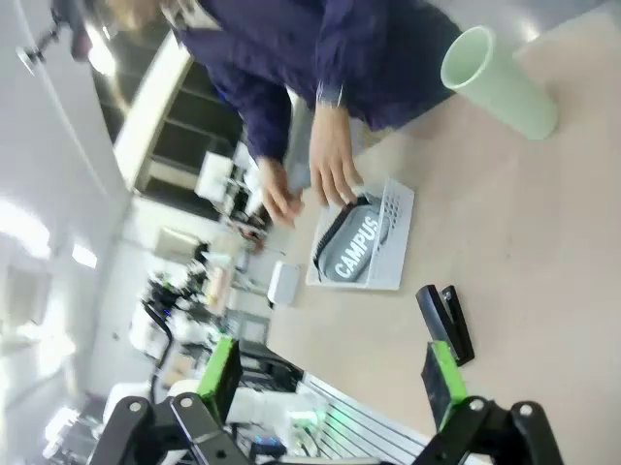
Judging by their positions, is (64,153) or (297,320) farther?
(64,153)

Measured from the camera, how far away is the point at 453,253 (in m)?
0.51

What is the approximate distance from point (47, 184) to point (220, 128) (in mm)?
4001

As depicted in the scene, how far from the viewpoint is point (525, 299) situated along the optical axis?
0.36m

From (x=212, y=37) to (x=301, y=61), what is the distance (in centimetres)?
20.6

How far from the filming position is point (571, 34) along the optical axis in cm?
34.5

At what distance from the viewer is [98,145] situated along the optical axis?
11.717 ft

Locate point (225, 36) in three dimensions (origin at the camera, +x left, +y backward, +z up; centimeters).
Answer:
(18.2, -64.1, 43.0)

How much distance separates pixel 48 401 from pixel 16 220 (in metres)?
2.18

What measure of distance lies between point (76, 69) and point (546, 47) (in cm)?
338.8

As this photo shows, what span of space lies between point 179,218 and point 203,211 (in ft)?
1.54

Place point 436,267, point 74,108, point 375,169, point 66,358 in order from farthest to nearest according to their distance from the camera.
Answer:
point 66,358 → point 74,108 → point 375,169 → point 436,267

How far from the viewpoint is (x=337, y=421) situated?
90.5 centimetres

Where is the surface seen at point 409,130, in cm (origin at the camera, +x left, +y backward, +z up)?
(-21.7, -72.7, 24.1)

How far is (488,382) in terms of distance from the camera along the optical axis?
375 mm

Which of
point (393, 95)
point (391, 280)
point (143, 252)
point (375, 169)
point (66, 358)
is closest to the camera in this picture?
point (391, 280)

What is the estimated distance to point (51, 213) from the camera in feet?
8.90

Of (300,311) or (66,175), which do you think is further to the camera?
(66,175)

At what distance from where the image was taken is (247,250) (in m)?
5.74

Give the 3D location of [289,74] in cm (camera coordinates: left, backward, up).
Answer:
(4.7, -69.6, 35.6)

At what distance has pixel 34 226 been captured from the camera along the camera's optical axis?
2.38 metres

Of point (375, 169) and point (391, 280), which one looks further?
point (375, 169)

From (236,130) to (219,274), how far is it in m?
4.44
